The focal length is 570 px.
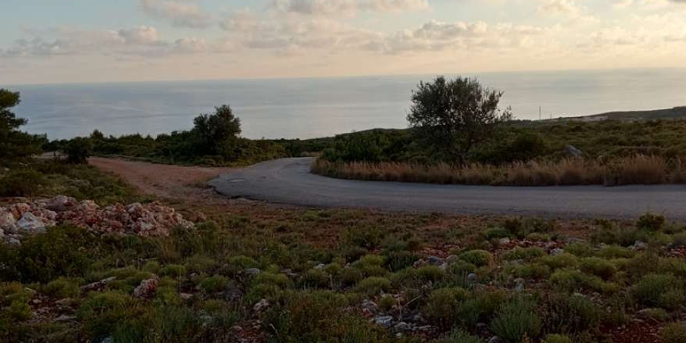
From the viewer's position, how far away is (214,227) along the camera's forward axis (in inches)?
458

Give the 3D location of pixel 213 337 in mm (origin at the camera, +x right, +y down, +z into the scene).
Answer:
(-1130, 1454, 5058)

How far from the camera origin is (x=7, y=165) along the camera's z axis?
2920 cm

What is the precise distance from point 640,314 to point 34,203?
13.2 m

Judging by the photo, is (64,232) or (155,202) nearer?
(64,232)

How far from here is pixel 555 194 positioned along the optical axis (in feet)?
47.2

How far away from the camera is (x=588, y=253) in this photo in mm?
7342

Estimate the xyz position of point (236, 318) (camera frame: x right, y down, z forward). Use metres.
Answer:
(-1.00, 1.38, 5.42)

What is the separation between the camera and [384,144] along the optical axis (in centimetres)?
3757

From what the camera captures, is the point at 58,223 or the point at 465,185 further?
the point at 465,185

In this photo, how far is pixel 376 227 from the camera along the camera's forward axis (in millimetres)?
10650

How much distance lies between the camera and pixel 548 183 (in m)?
16.6

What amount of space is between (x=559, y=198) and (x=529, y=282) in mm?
8033

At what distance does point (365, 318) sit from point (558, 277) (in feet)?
7.38

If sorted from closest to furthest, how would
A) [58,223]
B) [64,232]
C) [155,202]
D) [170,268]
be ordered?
[170,268] → [64,232] → [58,223] → [155,202]

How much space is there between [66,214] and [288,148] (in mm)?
45560

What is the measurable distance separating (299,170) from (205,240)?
2122 cm

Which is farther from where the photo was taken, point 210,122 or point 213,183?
point 210,122

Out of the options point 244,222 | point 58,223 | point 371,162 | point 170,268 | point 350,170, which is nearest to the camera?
point 170,268

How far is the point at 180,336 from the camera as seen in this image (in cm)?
485

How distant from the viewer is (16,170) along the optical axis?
2400 cm

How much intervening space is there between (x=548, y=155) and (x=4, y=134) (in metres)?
30.2

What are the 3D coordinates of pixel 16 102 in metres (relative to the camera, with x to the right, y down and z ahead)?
(-20.25, -4.27, 36.09)
